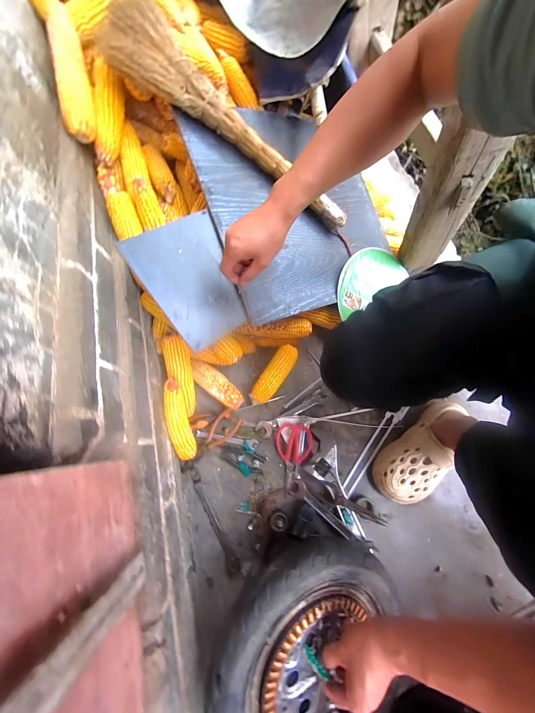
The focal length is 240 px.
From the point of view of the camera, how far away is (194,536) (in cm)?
54.4

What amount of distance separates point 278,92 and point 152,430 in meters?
0.83

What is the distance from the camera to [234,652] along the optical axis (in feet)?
1.08

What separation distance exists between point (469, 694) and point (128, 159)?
3.302 ft

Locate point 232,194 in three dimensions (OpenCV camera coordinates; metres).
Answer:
(-0.074, -0.341, 0.508)

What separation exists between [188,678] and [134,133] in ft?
3.52

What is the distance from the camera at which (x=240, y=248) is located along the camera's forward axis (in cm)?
34.7

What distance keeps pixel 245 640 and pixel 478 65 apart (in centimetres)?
69.4

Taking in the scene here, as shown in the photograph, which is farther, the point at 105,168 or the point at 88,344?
the point at 105,168

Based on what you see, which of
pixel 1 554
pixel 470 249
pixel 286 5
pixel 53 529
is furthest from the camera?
pixel 470 249

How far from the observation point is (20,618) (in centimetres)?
20.0

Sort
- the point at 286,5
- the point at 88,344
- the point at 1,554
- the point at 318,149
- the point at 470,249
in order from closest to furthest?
the point at 1,554, the point at 318,149, the point at 88,344, the point at 286,5, the point at 470,249

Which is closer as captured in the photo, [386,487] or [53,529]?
[53,529]

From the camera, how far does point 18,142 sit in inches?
13.89

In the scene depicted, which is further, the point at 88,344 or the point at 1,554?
the point at 88,344

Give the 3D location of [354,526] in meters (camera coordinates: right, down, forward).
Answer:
(0.191, 0.374, 0.530)

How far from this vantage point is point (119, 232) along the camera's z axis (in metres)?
0.52

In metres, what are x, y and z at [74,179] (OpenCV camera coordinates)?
(-0.367, -0.335, 0.457)

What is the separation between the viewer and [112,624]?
0.26 m

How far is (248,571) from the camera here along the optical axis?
0.51m

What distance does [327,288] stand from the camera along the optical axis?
57.4 centimetres

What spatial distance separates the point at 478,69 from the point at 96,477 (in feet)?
1.96

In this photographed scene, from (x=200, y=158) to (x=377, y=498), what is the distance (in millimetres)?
834
